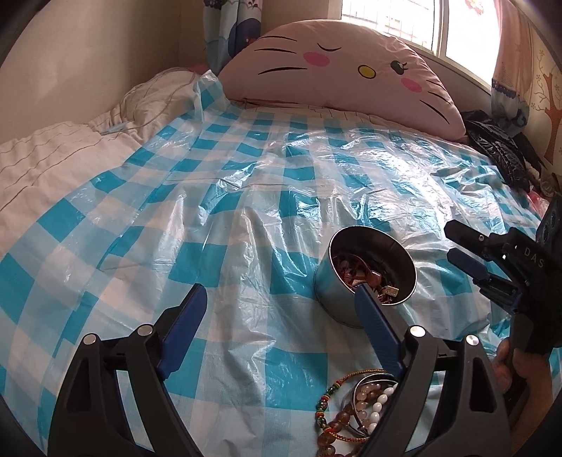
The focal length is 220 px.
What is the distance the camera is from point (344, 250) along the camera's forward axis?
228mm

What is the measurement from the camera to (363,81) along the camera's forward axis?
63.4 cm

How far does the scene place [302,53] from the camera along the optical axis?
0.610 meters

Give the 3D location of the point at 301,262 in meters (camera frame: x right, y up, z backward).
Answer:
(0.025, -0.036, -0.233)

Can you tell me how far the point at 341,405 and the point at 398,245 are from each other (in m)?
0.172

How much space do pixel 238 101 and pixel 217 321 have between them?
0.804 meters

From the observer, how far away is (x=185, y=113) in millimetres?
494

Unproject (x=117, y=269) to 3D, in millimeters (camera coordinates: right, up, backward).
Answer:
(-168, -42, -176)

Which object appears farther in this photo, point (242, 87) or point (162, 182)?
point (242, 87)

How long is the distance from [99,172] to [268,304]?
12.76 inches

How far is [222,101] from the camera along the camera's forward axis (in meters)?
0.605

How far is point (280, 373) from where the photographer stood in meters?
0.141

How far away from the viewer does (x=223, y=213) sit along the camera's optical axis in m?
0.277

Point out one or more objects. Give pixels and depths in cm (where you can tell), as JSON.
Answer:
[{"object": "blue-checked plastic sheet", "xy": [218, 218], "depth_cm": 27.2}, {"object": "large pink cat-face pillow", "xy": [337, 67], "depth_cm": 62.4}, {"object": "round metal tin", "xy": [332, 287], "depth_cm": 18.2}, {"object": "black bag", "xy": [499, 151]}]

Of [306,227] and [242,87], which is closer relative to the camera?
[306,227]

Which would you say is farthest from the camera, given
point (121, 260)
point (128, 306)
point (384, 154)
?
point (384, 154)

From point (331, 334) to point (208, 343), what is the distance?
11.0 cm

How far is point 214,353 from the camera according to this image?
0.504ft
